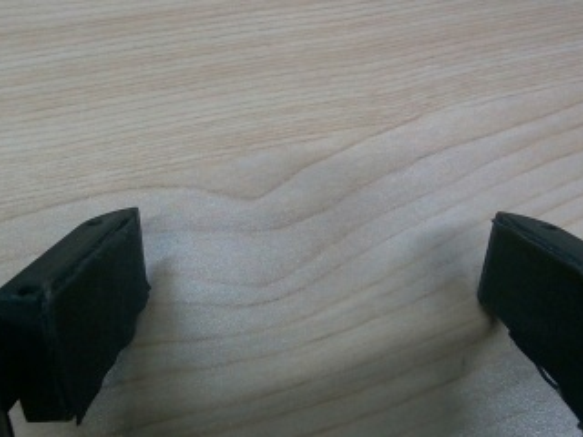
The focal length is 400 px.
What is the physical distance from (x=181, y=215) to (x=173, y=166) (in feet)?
0.06

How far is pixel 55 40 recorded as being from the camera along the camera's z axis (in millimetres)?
143

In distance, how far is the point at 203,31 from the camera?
148 millimetres

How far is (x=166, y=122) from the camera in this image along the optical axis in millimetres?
129

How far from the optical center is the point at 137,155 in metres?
0.12

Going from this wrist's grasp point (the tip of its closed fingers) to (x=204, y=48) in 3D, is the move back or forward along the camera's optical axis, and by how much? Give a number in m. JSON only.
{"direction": "forward", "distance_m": 0.031}

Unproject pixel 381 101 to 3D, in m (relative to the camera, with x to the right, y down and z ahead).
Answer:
(0.031, -0.040, 0.137)

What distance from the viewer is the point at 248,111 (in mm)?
133

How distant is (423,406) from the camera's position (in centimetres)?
9.6

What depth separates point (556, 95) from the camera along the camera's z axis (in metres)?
0.14

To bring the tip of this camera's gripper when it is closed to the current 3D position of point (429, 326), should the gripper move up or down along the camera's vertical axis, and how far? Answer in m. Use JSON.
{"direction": "down", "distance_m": 0.021}

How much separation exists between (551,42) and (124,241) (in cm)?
16.9

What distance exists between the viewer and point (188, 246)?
111 mm

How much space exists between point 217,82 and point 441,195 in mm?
84

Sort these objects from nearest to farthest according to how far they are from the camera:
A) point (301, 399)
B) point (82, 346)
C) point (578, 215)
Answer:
1. point (82, 346)
2. point (301, 399)
3. point (578, 215)

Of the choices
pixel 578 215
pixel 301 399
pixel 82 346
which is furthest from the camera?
pixel 578 215

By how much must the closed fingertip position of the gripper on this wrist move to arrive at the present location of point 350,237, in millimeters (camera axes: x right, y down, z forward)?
(12, -2, 1)

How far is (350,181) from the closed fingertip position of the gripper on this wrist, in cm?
2.5

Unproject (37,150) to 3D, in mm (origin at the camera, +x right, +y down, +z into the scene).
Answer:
(-81, -22, 122)

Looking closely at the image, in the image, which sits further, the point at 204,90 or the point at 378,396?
the point at 204,90

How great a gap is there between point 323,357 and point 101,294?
0.06 metres

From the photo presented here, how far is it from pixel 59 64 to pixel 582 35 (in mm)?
197

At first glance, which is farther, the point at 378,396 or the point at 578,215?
the point at 578,215

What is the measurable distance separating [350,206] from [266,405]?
0.06 m

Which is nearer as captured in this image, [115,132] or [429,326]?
[429,326]

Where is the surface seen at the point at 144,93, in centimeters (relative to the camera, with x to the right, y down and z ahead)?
(-5.0, -4.3, 13.4)

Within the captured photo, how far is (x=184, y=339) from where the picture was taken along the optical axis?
0.10 m
